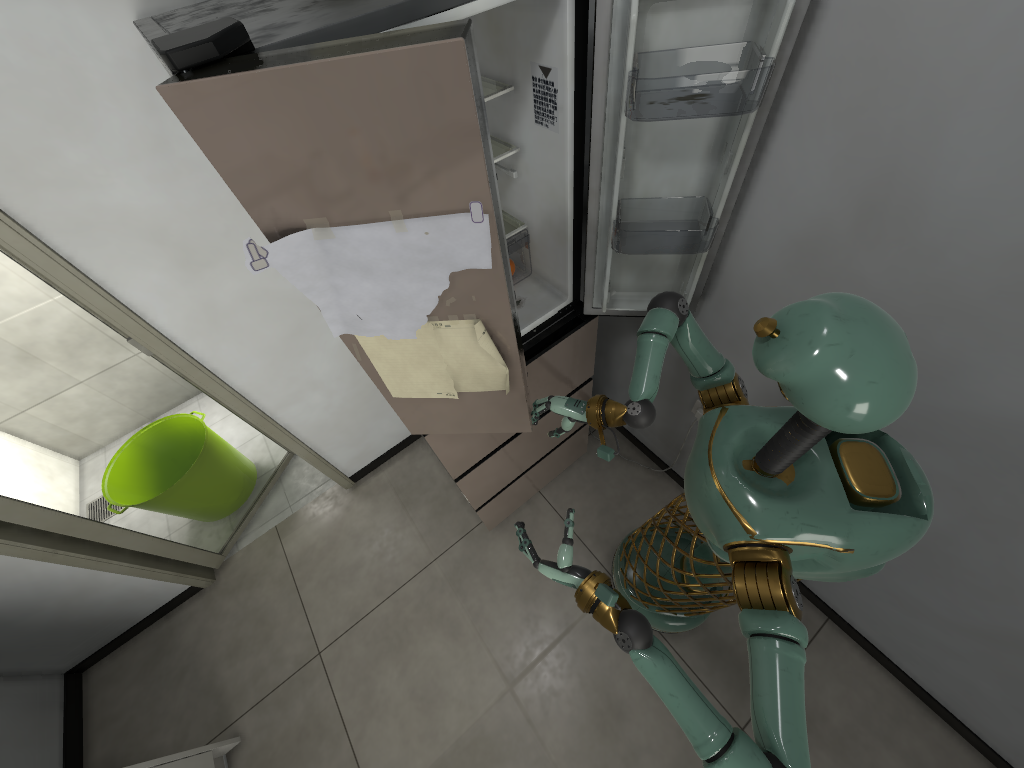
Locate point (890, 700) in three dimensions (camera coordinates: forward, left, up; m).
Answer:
(1.337, -1.351, -1.130)

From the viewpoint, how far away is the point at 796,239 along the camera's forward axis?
0.817 meters

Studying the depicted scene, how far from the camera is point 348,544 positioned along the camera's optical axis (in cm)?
189.7

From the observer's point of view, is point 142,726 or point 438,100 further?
point 142,726

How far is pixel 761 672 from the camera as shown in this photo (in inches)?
19.75

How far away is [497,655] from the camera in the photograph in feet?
5.105

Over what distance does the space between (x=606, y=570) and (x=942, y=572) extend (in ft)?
3.452

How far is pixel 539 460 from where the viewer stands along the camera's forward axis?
5.364ft

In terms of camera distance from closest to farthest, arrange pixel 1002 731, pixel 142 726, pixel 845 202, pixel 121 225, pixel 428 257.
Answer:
pixel 428 257 < pixel 845 202 < pixel 121 225 < pixel 1002 731 < pixel 142 726

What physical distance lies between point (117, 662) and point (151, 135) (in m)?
2.266

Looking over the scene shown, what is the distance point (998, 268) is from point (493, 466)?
4.076ft

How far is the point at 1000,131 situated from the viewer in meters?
0.529

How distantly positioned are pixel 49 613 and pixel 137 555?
11.65 inches

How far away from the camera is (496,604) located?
5.454 feet

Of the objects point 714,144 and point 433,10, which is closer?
point 433,10

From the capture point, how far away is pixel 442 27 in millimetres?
361

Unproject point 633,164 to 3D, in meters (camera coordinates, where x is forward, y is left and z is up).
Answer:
(0.803, -0.261, 0.471)

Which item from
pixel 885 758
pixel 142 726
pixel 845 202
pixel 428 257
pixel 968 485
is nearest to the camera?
pixel 428 257

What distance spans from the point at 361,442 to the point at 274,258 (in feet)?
5.147

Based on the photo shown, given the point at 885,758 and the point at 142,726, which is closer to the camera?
the point at 885,758

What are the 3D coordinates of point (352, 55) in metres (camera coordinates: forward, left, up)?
(0.344, 0.147, 0.302)

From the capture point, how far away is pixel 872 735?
1294mm

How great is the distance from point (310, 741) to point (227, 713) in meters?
0.402
